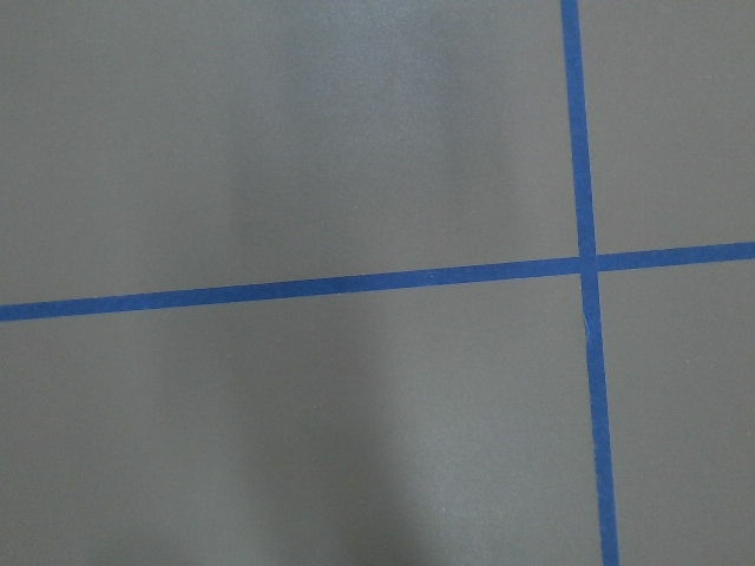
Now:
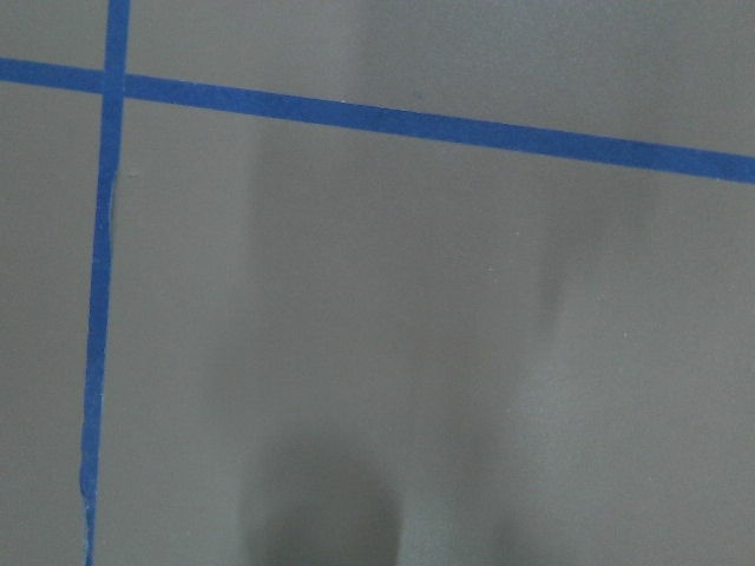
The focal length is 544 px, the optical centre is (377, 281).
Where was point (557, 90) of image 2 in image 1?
[229, 260]
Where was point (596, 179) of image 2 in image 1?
[269, 309]
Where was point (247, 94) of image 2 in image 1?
[31, 305]
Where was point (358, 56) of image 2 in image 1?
[99, 265]
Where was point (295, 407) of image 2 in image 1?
[110, 517]
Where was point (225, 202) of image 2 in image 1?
[31, 380]
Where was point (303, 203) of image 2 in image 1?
[84, 369]
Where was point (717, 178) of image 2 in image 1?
[342, 292]
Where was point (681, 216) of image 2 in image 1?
[327, 320]
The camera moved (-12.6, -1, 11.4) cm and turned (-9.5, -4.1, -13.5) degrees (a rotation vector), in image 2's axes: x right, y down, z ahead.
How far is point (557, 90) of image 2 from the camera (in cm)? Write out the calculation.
Same point in image 1: (229, 260)
Lens distortion: small
Without the rotation = (229, 260) rotated by (9.5, 4.1, 13.5) degrees = (286, 140)
Parallax in x = 286 − 557 = -271 px
Pixels from centre = 286 − 377 = -91 px
Depth = (focal length × move right − pixels from centre × move ahead) / parallax = (544 × (-12.6) − (-91) × 11.4) / (-271) = (-6854.4 − (-1037.4)) / (-271) = -5817 / (-271) = 21.5 cm
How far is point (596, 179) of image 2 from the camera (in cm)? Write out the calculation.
Same point in image 1: (269, 309)
Lens distortion: small
Without the rotation = (269, 309) rotated by (9.5, 4.1, 13.5) degrees = (315, 198)
Parallax in x = 315 − 596 = -281 px
Pixels from centre = 315 − 377 = -62 px
Depth = (focal length × move right − pixels from centre × move ahead) / parallax = (544 × (-12.6) − (-62) × 11.4) / (-281) = (-6854.4 − (-706.8)) / (-281) = -6147.6 / (-281) = 21.9 cm
